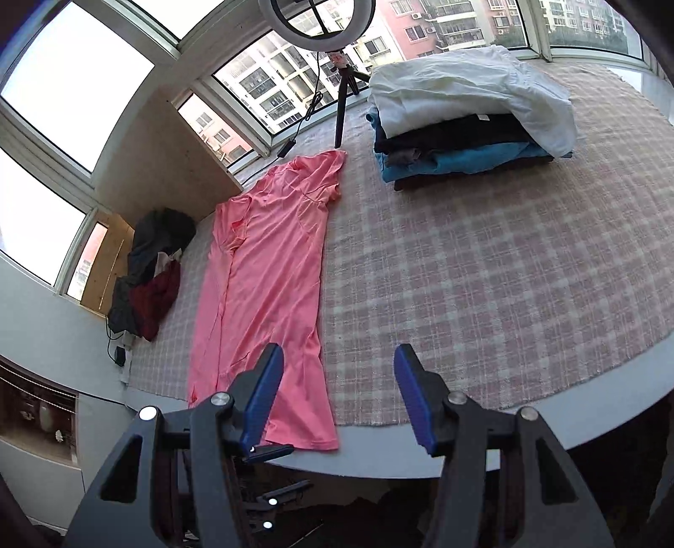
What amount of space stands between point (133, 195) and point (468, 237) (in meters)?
0.979

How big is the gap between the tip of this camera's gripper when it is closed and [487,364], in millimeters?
200

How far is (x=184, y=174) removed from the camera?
2.050 feet

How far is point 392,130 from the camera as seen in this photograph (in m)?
0.308

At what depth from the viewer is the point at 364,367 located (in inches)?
12.05

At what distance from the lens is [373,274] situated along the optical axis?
353mm

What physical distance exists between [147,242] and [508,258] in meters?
0.989

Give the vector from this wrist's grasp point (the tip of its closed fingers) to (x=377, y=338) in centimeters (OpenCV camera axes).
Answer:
(5.0, 3.4, 18.4)

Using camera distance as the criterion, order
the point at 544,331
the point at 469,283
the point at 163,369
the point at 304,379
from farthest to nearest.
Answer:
the point at 163,369 > the point at 304,379 > the point at 469,283 > the point at 544,331

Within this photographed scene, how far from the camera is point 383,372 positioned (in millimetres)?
291

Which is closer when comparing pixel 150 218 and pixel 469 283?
pixel 469 283

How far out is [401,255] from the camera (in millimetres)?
343

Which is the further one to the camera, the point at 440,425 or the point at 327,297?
the point at 327,297

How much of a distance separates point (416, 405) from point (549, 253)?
0.948 feet

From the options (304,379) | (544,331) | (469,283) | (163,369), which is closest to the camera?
(544,331)

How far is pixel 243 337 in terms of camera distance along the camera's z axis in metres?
0.418

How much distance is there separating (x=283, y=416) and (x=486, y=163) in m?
0.450

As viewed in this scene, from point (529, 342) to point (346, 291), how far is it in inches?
9.84

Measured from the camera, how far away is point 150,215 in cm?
72.0

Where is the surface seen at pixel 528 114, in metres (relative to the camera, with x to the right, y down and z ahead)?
(0.242, -0.210, 0.205)

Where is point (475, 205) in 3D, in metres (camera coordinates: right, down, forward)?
(0.193, -0.106, 0.313)

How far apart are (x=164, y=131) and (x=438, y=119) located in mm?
674

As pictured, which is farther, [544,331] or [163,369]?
[163,369]

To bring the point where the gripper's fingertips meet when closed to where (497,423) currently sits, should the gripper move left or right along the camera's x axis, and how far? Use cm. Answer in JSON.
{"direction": "right", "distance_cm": 5.2}

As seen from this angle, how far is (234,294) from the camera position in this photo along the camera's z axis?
48.3 centimetres

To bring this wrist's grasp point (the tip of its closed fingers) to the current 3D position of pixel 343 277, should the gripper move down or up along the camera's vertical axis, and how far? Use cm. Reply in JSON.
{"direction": "up", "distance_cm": 4.2}

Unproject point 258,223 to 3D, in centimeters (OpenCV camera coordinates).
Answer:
(-17.6, -13.0, 55.3)
